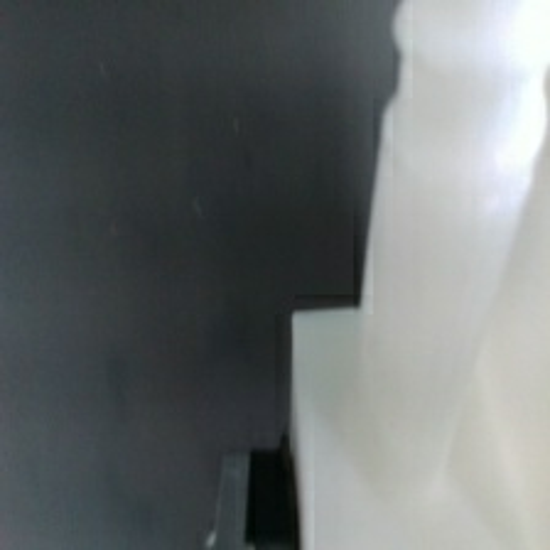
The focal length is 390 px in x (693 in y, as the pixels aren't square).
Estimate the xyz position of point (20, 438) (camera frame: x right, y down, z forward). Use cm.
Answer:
(-9.5, 3.5, 14.4)

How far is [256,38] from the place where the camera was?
127 mm

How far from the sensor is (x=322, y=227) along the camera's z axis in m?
0.140

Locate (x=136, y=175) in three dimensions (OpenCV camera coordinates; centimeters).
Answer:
(-4.8, -1.8, 13.1)

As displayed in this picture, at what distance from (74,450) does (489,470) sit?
156 mm

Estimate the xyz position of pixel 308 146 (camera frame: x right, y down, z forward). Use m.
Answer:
(0.010, -0.024, 0.135)

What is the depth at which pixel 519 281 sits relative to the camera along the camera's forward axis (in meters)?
0.136

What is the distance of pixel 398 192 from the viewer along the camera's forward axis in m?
0.126

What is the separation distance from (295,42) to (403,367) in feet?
0.239

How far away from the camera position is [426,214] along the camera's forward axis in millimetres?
128

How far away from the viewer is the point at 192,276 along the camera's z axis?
139 millimetres

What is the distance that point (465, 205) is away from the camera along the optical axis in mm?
129

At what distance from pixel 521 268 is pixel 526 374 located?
0.077 ft

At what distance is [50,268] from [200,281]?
5.1 centimetres

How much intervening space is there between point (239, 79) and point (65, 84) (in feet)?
0.182

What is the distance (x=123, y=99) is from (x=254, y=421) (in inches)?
3.14

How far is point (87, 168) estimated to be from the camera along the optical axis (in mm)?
130

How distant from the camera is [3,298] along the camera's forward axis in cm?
13.5
